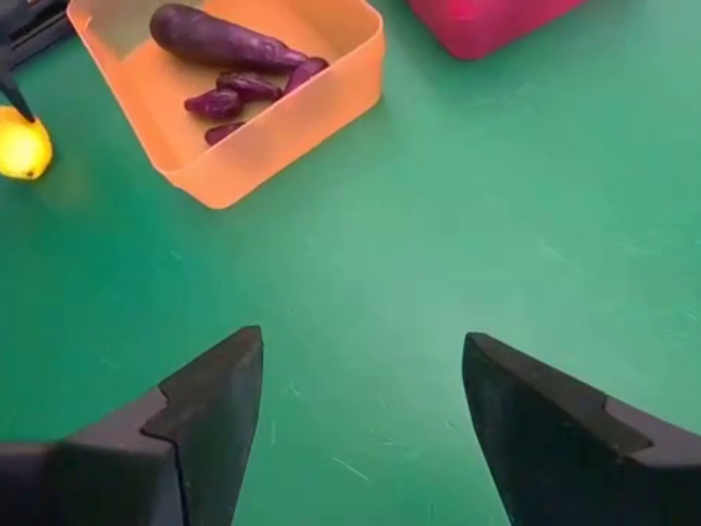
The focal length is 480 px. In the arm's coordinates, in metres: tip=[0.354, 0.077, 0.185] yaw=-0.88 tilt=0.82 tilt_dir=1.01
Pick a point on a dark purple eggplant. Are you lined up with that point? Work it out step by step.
Dark purple eggplant: at (254, 88)
Spot straight below the gripper: (445, 420)
Error right in the picture: about -0.126 m
Error up in the picture: about 0.264 m
Picture right, in the arm's axes = (cos(yaw), sin(yaw)) = (cos(-0.88), sin(-0.88)) = (0.637, -0.771)
Picture up, in the arm's axes = (-sin(yaw), cos(yaw)) = (0.771, 0.637)
Move = error right * picture right + error up * picture up = -0.126 * (0.637, -0.771) + 0.264 * (0.771, 0.637) = (0.123, 0.265) m
Goal = tip + move = (0.354, 0.077) + (0.123, 0.265) = (0.477, 0.342) m
Length of the move = sqrt(0.123^2 + 0.265^2) = 0.292 m
Lined up (within 0.02 m)? 0.292 >= 0.02, so no
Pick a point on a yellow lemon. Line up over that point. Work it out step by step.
Yellow lemon: at (15, 138)
Spot straight below the gripper: (445, 420)
Error right in the picture: about -0.339 m
Error up in the picture: about 0.240 m
Picture right, in the arm's axes = (cos(yaw), sin(yaw)) = (cos(-0.88), sin(-0.88)) = (0.637, -0.771)
Picture up, in the arm's axes = (-sin(yaw), cos(yaw)) = (0.771, 0.637)
Move = error right * picture right + error up * picture up = -0.339 * (0.637, -0.771) + 0.240 * (0.771, 0.637) = (-0.031, 0.414) m
Goal = tip + move = (0.354, 0.077) + (-0.031, 0.414) = (0.323, 0.491) m
Length of the move = sqrt((-0.031)^2 + 0.414^2) = 0.415 m
Lined up already (within 0.02 m)? 0.415 >= 0.02, so no
